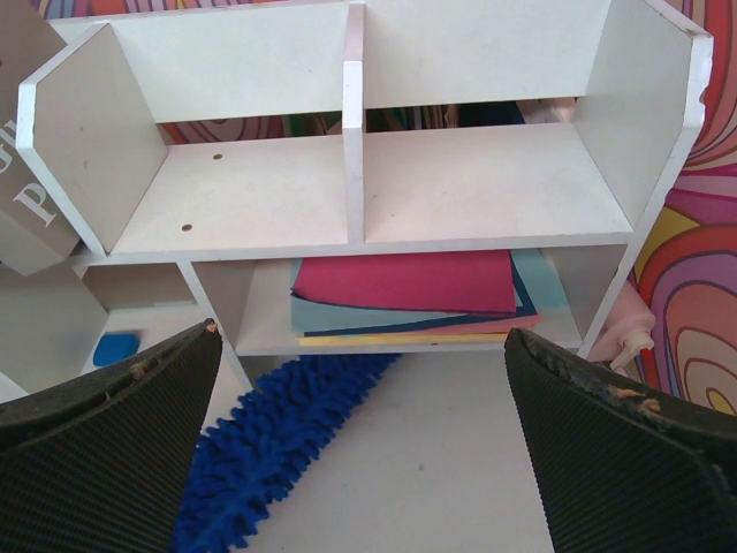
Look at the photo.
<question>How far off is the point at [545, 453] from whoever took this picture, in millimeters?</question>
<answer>118</answer>
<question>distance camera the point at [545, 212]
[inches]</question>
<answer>12.7</answer>
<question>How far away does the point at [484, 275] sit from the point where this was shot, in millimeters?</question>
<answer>426</answer>
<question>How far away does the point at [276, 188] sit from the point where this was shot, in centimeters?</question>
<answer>36.6</answer>
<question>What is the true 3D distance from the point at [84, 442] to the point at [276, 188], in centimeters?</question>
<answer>30.7</answer>
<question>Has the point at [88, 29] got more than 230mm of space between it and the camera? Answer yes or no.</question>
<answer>Yes.</answer>
